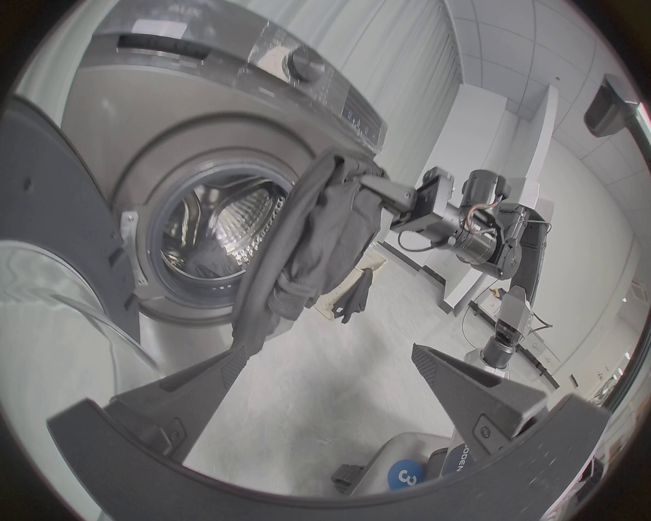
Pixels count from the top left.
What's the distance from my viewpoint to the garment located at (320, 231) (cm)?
Around 17.1 centimeters.
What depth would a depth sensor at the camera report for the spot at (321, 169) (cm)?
Around 17.0 centimeters.
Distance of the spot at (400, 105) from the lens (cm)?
Around 103.8 centimeters.
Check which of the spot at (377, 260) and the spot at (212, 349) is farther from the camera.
The spot at (377, 260).
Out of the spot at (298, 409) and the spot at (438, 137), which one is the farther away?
The spot at (438, 137).
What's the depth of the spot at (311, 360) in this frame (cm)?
Around 66.2 centimeters.
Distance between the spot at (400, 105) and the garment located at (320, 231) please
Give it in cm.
Around 159.3 centimeters.
